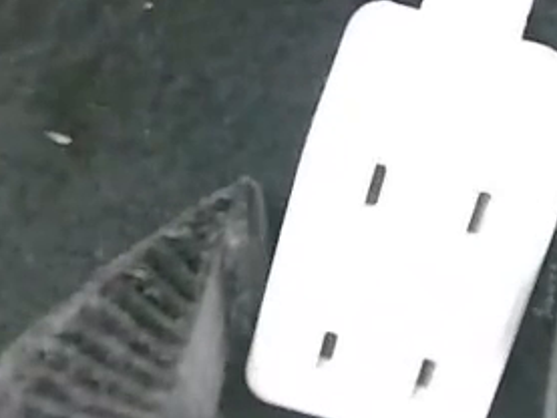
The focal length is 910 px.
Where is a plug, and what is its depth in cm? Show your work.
Location: (439, 147)
Edges: (301, 163), (552, 235)
Size in the image = √((552 - 301)² + (235 - 163)²) = 261 px
Real size ≈ 2.9 cm
Distance = focal length × real size / size in the image = 910 × 2.9 / 261 = 10.1 cm
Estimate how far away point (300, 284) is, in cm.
10.6
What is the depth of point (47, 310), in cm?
13.2
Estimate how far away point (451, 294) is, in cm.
10.3
